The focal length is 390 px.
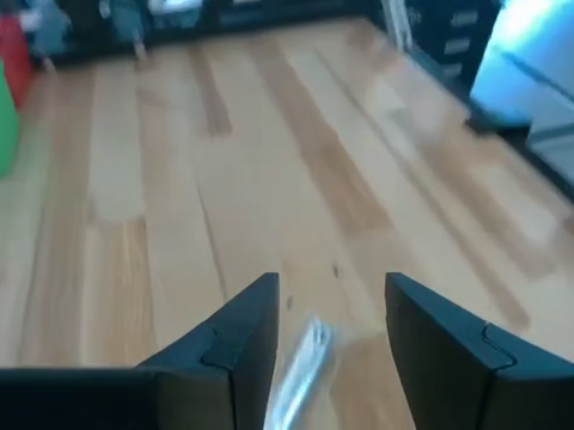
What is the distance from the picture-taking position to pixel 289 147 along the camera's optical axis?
35.6 centimetres

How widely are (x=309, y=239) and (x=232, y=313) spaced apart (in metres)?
0.21

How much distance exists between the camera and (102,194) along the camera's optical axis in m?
0.32

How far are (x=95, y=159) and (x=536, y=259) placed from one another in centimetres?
36.8

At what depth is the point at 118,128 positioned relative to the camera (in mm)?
387

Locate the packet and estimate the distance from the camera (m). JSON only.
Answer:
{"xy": [303, 356], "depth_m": 0.221}

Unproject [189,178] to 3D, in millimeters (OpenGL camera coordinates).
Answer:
(-82, 31, -332)

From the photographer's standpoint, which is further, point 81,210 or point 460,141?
point 460,141

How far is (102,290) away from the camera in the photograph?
0.26 m

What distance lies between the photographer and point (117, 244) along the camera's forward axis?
0.944ft

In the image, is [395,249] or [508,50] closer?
[395,249]

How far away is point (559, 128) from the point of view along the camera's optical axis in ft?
5.44

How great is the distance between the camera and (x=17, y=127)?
1.256 ft

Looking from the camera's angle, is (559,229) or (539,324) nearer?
(539,324)

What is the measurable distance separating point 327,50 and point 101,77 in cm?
27.1

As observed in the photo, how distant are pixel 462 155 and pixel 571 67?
2193 millimetres

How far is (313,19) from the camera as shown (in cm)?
53.7

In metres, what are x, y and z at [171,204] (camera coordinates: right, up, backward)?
(-0.092, 0.008, -0.313)
